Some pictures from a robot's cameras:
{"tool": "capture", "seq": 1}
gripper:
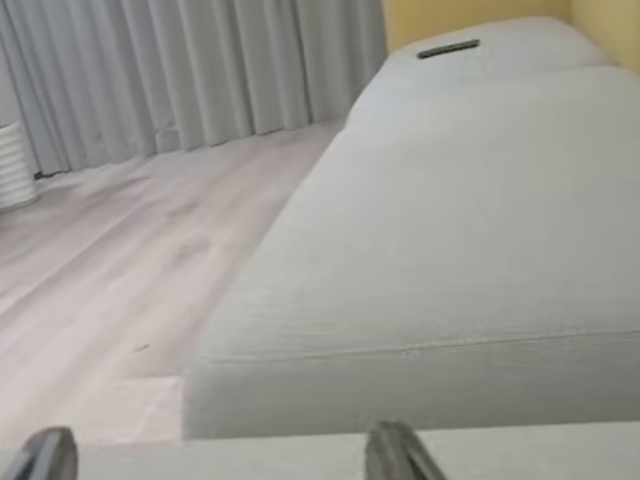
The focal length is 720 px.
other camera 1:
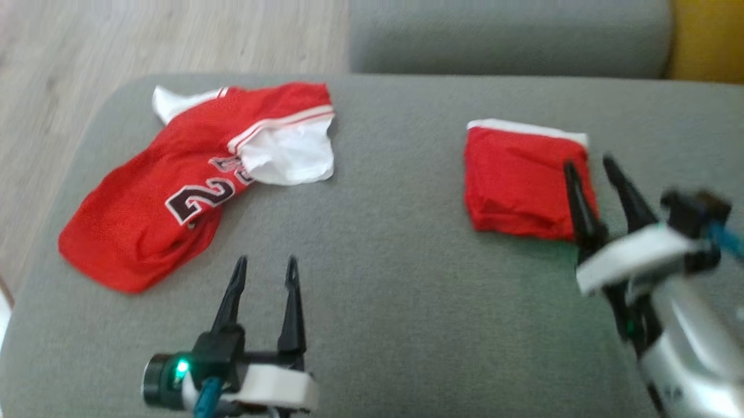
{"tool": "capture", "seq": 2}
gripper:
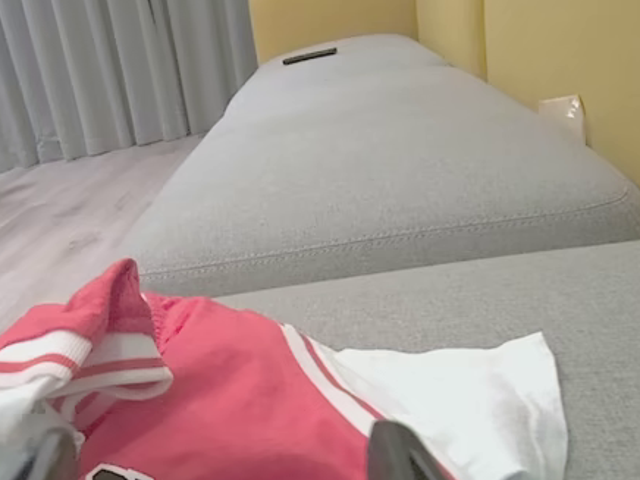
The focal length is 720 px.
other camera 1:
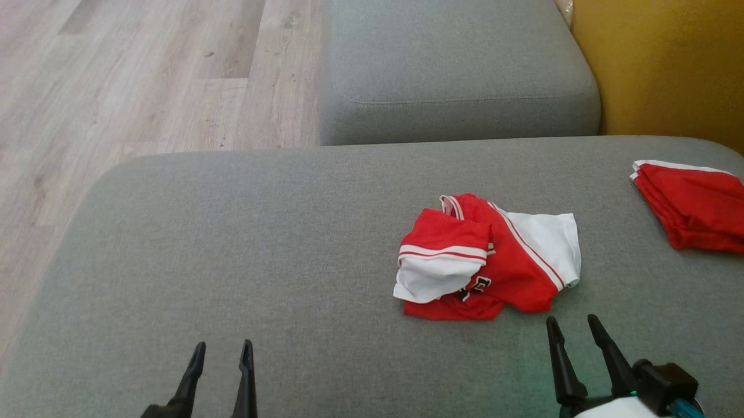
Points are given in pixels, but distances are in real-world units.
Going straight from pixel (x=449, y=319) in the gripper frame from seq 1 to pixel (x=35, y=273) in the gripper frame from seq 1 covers 6 feet.
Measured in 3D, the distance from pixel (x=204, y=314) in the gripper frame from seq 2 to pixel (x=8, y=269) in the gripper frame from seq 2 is 7 feet.
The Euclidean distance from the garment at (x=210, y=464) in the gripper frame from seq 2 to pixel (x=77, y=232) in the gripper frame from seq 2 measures 8 feet.
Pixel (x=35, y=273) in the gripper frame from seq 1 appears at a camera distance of 7 feet.
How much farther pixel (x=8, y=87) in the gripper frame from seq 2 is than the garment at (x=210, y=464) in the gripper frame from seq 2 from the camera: 12 feet.
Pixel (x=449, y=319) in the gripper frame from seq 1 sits 2 feet from the camera.
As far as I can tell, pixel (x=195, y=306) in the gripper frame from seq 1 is 6 feet from the camera.
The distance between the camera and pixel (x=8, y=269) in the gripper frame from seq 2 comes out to 7 feet.
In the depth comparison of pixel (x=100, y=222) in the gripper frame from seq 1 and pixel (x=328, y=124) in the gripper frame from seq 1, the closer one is pixel (x=100, y=222) in the gripper frame from seq 1.
